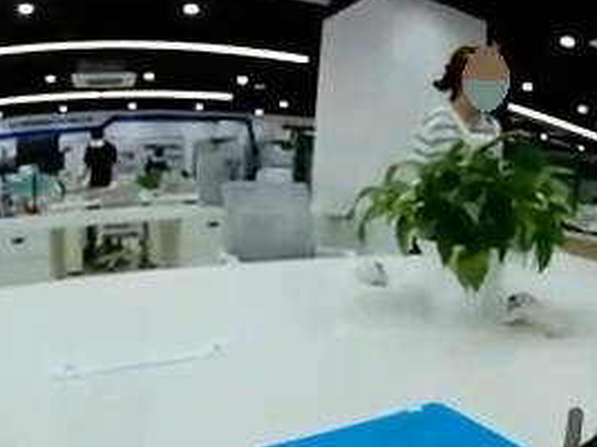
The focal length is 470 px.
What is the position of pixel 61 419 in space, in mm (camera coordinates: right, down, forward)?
(-247, 182, 406)

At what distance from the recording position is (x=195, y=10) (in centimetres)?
385.8

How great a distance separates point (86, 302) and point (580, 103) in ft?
17.177

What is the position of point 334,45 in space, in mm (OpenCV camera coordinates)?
(257, -1503, 3772)

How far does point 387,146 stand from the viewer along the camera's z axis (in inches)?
123.46

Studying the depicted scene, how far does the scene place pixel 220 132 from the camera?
5.353 m

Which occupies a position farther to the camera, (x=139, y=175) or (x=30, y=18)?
(x=139, y=175)

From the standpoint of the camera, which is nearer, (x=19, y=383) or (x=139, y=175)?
(x=19, y=383)

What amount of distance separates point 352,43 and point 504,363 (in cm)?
337.4

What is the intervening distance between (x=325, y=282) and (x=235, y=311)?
29.1 centimetres

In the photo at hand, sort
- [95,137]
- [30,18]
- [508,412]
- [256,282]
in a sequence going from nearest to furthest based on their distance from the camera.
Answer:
[508,412] → [256,282] → [30,18] → [95,137]

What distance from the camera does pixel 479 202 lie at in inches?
27.37

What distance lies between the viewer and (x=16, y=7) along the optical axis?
323.5cm

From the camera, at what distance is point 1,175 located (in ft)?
15.222

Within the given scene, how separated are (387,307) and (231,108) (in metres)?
4.845

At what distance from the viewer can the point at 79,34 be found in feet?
13.889

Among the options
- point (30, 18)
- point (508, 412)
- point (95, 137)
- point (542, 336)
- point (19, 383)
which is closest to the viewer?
point (508, 412)

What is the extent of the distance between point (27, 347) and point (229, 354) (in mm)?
308

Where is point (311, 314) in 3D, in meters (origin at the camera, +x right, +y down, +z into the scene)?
(0.022, 0.152, 0.787)

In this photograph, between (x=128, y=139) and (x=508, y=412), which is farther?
(x=128, y=139)

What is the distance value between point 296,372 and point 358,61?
325.0 centimetres

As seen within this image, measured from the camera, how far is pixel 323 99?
3.869m

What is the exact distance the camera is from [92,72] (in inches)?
197.89
